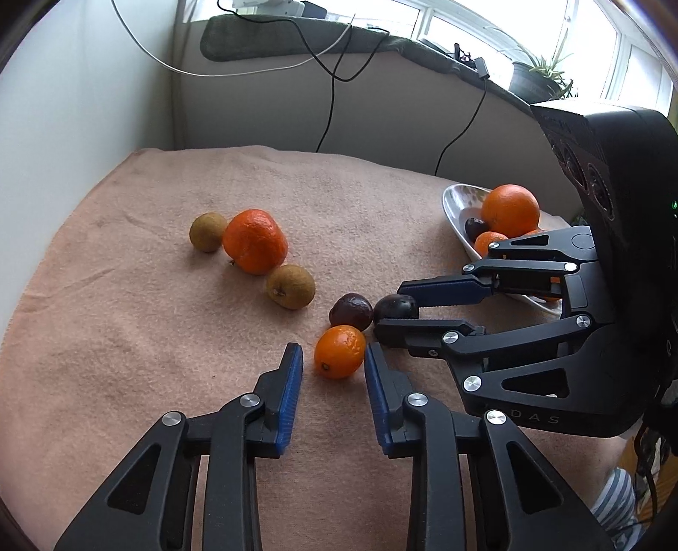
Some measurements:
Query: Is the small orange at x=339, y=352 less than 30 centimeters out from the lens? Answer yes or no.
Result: yes
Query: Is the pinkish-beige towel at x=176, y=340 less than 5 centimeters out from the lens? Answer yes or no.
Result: no
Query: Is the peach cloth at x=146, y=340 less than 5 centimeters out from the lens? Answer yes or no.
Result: no
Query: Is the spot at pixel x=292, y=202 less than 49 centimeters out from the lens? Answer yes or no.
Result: yes
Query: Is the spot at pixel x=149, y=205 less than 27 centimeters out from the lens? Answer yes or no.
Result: yes
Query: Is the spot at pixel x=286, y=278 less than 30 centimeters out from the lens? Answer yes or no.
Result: yes
